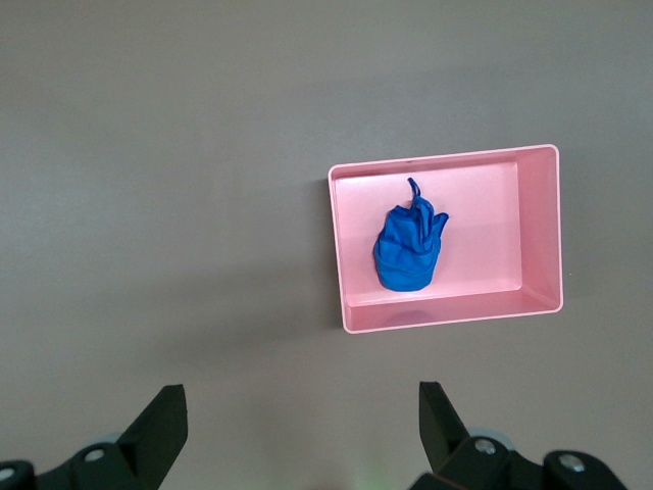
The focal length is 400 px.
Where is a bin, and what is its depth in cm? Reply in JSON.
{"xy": [445, 159], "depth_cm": 56.5}
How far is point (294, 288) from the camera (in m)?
0.660
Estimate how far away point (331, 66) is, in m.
0.614
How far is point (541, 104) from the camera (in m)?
0.623
